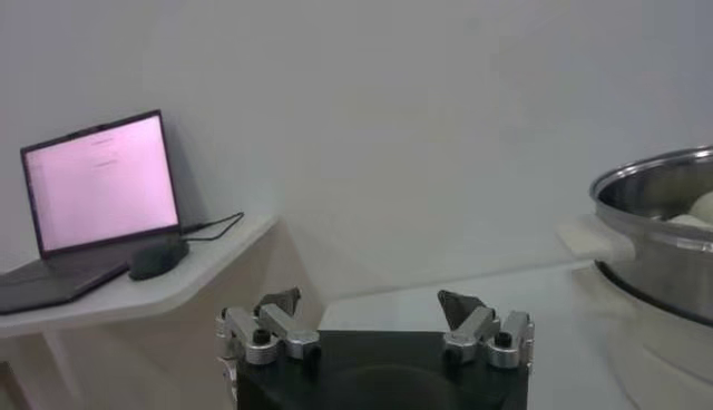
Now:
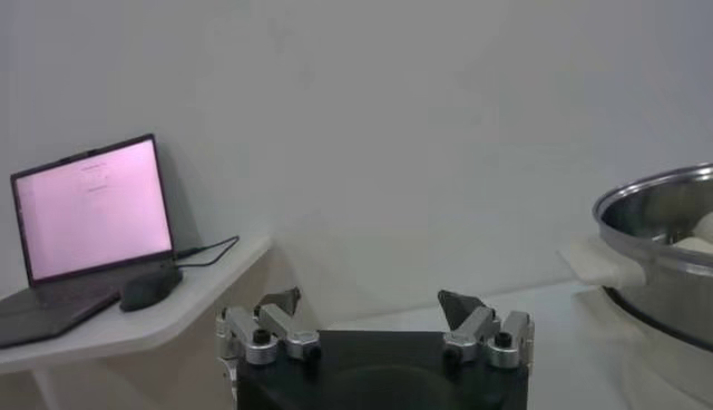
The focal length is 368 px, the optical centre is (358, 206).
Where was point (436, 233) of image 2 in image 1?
[437, 213]
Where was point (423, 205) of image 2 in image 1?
[426, 185]
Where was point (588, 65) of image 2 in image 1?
[596, 46]
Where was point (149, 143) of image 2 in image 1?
[156, 118]
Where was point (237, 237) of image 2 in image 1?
[242, 214]
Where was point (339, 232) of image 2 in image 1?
[342, 210]
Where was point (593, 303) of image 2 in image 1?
[585, 279]
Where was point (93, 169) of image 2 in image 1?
[101, 144]
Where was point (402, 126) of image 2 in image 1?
[407, 106]
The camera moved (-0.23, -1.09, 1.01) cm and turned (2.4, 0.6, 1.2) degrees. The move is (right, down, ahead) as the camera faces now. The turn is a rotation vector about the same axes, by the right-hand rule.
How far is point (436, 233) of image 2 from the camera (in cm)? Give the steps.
In image 1: (437, 213)
Lens distortion: small
Without the rotation = (437, 213) rotated by (-2.4, -0.6, -1.2) degrees = (433, 227)
Shift in y = 227 - 233 = -6 px, too small to triangulate
Estimated depth ≈ 67.9 cm
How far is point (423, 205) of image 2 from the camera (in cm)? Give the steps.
In image 1: (426, 185)
Lens distortion: small
Without the rotation = (426, 185) rotated by (-2.4, -0.6, -1.2) degrees = (422, 199)
Shift in y = 199 - 205 = -6 px, too small to triangulate
Estimated depth ≈ 67.2 cm
